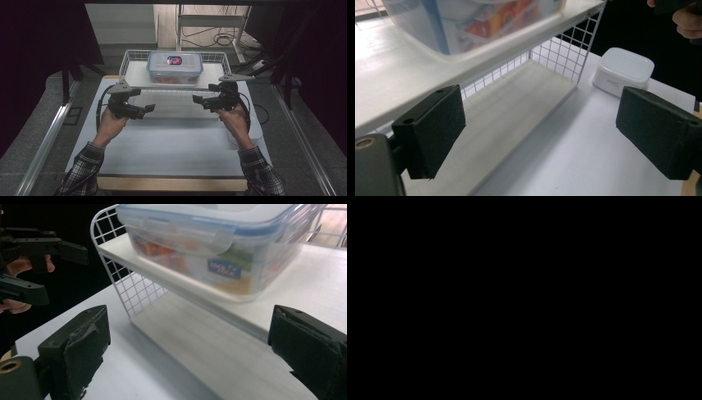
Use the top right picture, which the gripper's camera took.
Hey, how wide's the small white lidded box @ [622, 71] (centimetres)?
11.0 centimetres
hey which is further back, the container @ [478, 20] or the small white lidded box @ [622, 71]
the small white lidded box
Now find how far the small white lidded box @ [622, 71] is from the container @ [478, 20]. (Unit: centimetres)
36.4 centimetres
